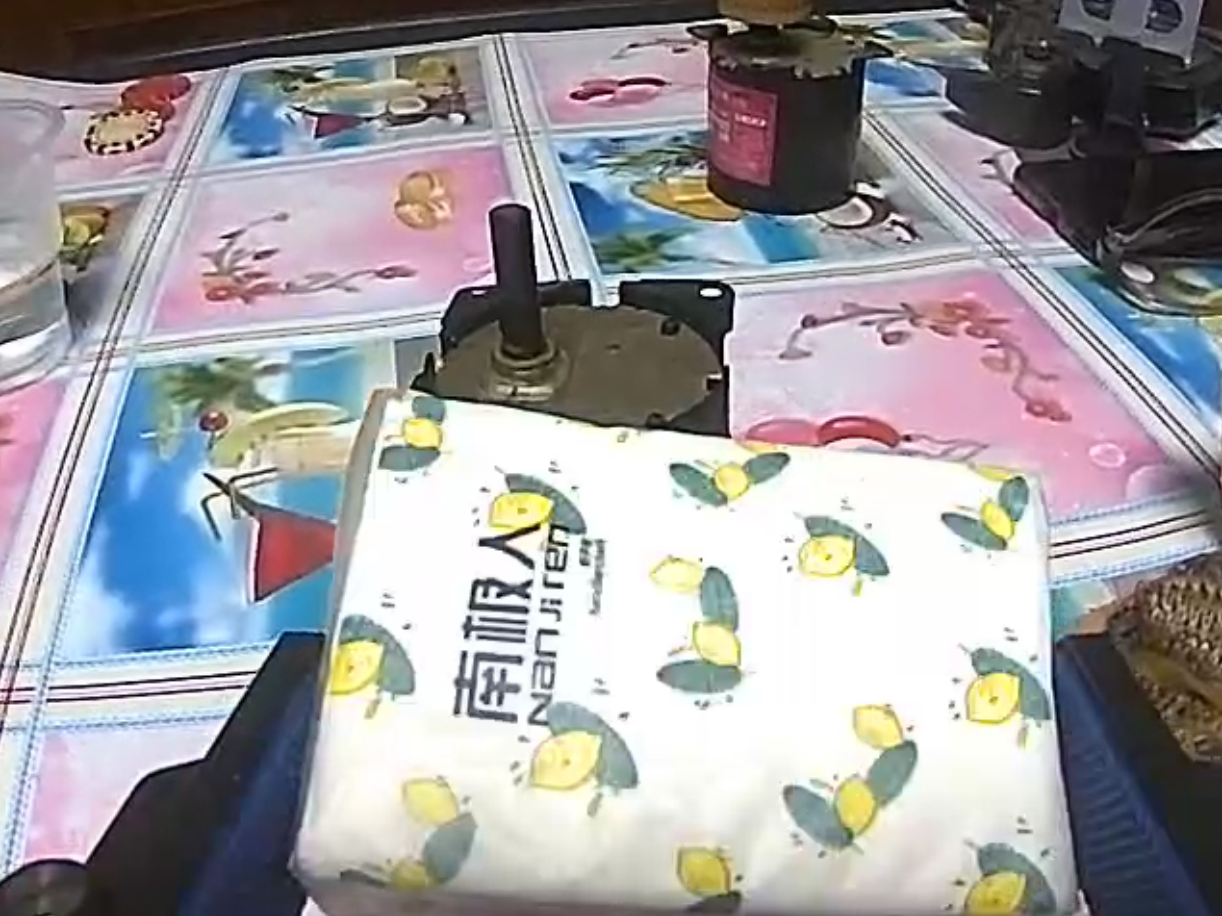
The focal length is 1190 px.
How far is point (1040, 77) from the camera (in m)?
0.486
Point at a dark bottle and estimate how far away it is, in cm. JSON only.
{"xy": [782, 70], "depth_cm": 41.0}
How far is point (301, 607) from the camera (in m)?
0.255
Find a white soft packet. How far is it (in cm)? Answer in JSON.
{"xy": [643, 687], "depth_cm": 10.6}
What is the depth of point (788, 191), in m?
0.430
